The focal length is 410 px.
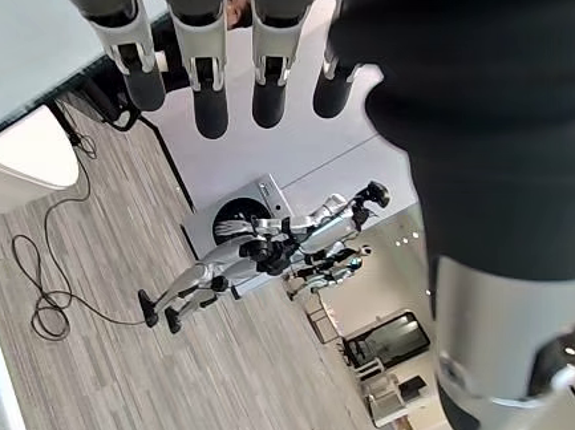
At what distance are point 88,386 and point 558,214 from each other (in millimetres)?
1533

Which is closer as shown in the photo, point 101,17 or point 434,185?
point 434,185

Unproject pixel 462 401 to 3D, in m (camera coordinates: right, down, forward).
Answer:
(0.042, 0.045, 0.103)

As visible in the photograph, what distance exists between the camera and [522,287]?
7.6 centimetres

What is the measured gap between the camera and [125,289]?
68.24 inches

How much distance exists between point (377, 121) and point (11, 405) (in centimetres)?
41.2

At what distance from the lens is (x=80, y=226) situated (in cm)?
163.4

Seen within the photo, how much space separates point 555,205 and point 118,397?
5.340ft

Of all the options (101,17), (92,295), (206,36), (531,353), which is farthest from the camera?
(92,295)

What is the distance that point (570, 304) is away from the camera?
0.252 ft

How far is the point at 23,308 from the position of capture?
3.951 feet

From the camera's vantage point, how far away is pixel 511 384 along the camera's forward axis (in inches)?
3.63

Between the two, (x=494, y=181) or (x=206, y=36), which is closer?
(x=494, y=181)

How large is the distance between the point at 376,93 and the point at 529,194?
2.8 centimetres

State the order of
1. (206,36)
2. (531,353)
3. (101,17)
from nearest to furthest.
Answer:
(531,353)
(101,17)
(206,36)

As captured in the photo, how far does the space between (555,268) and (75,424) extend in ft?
4.765

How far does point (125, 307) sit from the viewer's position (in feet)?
5.503

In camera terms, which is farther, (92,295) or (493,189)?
(92,295)

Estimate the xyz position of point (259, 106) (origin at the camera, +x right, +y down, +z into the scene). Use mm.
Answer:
(-12, -48, 179)

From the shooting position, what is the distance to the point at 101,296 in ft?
5.148

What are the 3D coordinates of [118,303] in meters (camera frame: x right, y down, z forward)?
(-0.681, 0.354, 1.652)

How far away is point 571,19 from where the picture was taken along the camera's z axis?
4.9cm
